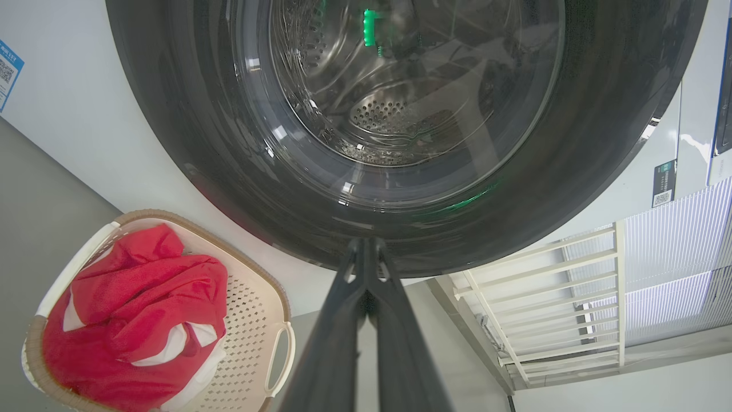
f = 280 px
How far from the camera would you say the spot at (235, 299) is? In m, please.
Its depth is about 0.480 m.
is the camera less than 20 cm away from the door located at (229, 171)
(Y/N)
N
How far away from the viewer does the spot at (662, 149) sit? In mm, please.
The camera is 290 mm from the spot at (662, 149).
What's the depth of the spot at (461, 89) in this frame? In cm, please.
Approximately 30.8 cm.
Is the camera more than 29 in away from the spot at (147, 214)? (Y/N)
N
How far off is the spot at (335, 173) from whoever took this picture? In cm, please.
About 36.7 cm from the camera.
